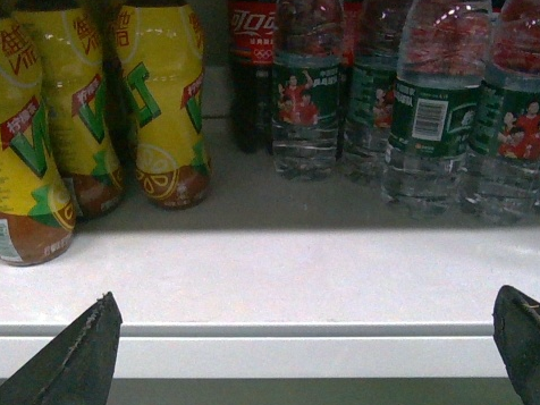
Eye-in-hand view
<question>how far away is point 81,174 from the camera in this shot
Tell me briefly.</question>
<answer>From the viewpoint of this photo, point 81,174 is 0.370 m away.</answer>
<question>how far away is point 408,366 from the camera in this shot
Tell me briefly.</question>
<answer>From the viewpoint of this photo, point 408,366 is 0.290 m away.</answer>
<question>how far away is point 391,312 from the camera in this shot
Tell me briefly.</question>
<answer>From the viewpoint of this photo, point 391,312 is 0.300 m away.</answer>
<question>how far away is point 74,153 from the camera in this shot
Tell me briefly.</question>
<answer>From the viewpoint of this photo, point 74,153 is 0.360 m away.</answer>
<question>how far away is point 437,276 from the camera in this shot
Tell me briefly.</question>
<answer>From the viewpoint of this photo, point 437,276 is 0.335 m away.</answer>
